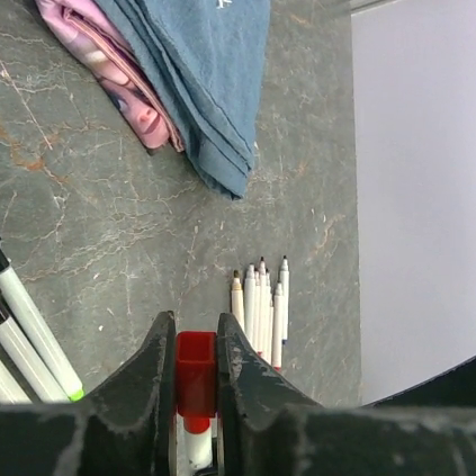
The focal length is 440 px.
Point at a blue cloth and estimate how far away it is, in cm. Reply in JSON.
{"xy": [199, 51], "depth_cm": 24.4}
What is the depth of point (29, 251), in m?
0.19
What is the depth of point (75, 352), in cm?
21.4
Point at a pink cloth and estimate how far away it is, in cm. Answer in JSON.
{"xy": [77, 20], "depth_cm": 20.1}
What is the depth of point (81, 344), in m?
0.22
